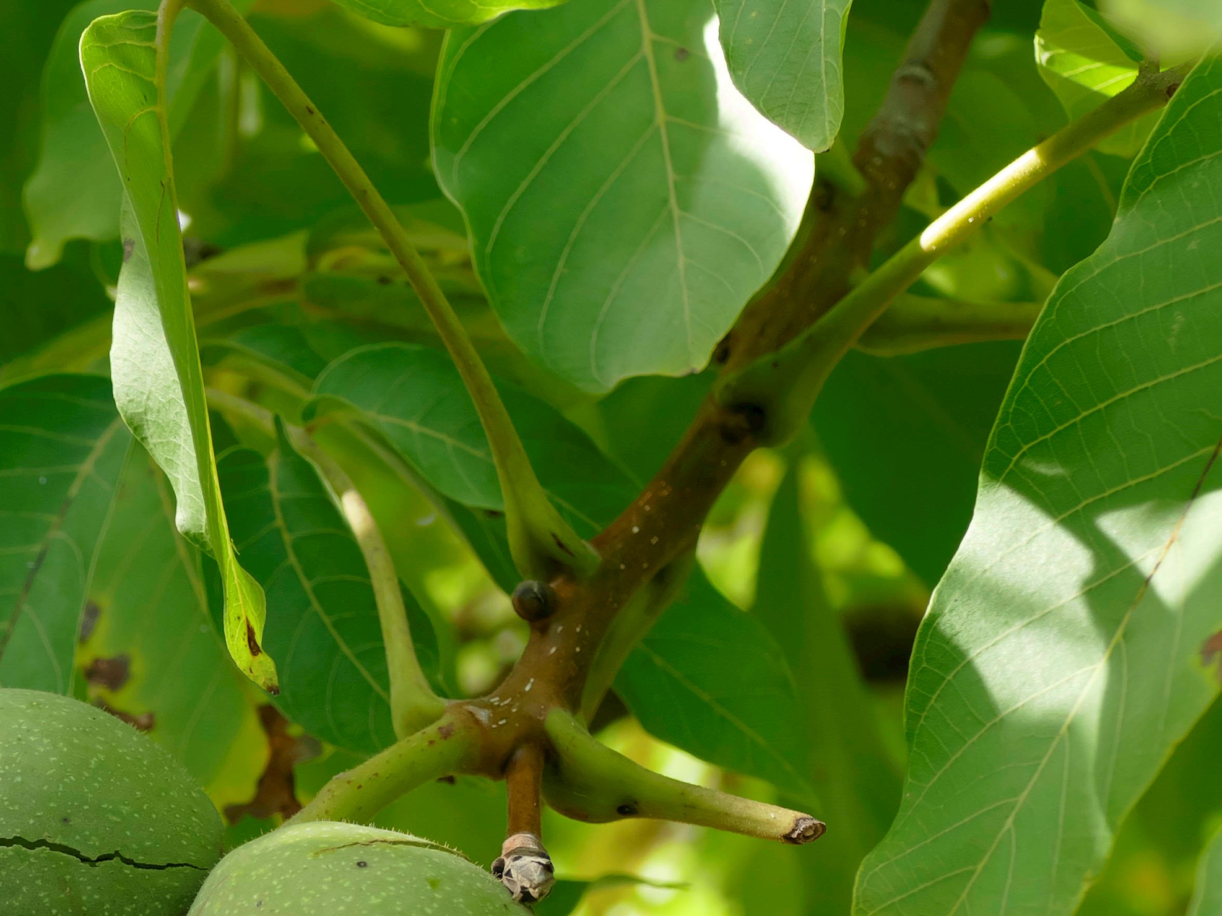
(1) Jaw opening for the twig at column 654, row 793, in inches?
Solution: 0.2 in
